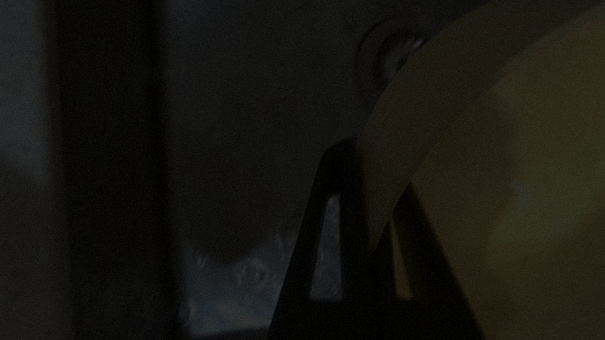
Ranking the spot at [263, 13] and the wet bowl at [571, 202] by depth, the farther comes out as the spot at [263, 13].
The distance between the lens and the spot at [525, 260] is 16.8 cm.
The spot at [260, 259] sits 42.0 cm from the camera.
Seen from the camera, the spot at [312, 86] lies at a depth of 45.0 cm.
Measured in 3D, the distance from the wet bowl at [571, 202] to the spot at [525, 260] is 2.6 cm.
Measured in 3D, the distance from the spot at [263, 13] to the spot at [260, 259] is 23.1 cm.
